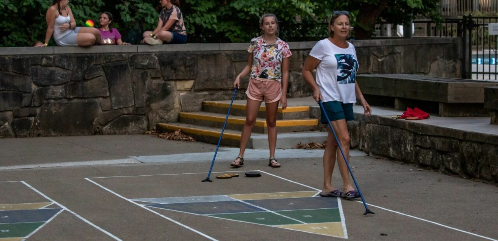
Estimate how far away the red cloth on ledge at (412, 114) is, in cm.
968.0
